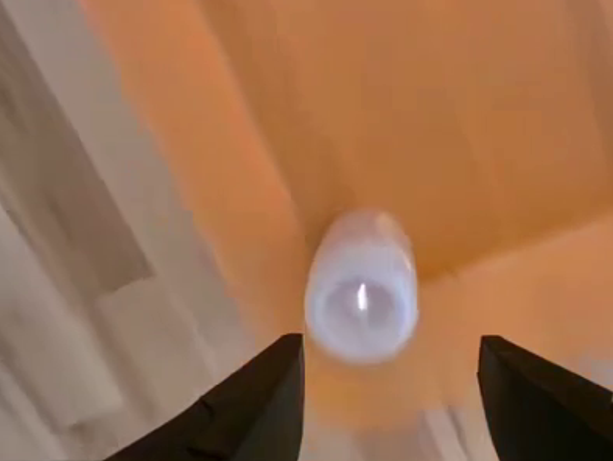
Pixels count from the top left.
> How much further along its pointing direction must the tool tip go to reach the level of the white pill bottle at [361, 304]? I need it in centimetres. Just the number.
3.2
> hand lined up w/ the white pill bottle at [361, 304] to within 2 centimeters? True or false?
True
